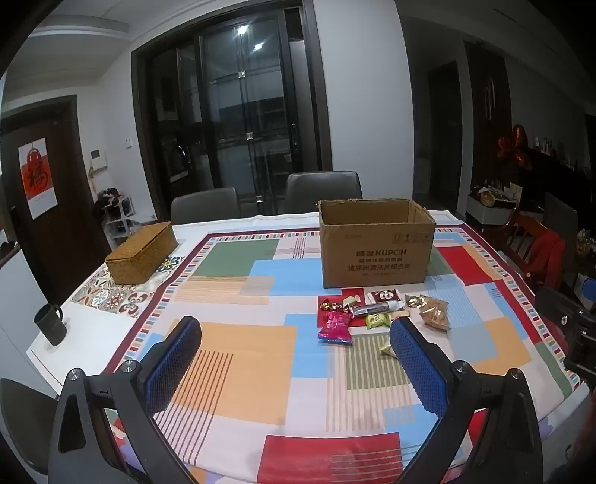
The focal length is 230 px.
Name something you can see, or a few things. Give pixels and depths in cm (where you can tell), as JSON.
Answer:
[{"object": "dark mug", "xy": [51, 324]}, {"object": "woven lidded basket", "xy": [143, 251], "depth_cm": 57.3}, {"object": "pink bag", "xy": [335, 328], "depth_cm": 36.0}, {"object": "gold bag", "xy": [434, 313], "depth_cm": 33.6}, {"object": "open cardboard box", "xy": [376, 257], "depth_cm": 42.9}, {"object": "green packet", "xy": [378, 320], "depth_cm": 37.3}]

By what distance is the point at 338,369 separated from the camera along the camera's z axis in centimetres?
31.5

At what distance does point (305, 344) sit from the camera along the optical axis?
365 mm

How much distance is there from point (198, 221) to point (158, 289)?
53.9 cm

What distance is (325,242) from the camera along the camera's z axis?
424mm

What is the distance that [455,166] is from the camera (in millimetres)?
2324

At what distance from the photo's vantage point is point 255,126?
1481mm

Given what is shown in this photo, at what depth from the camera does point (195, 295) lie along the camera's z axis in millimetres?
509

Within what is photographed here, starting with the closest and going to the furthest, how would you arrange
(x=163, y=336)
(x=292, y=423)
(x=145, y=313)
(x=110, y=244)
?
(x=292, y=423), (x=163, y=336), (x=145, y=313), (x=110, y=244)

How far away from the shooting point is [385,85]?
1118mm

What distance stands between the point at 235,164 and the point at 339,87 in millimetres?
968

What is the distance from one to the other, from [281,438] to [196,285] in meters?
0.425

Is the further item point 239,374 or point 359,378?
point 239,374

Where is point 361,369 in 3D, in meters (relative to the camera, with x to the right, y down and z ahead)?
(0.101, 0.179, 0.308)

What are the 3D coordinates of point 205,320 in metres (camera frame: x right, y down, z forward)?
(-0.184, 0.140, 0.433)

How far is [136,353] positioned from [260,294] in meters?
0.307

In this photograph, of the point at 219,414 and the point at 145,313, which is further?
the point at 145,313

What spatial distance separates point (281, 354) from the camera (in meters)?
0.352
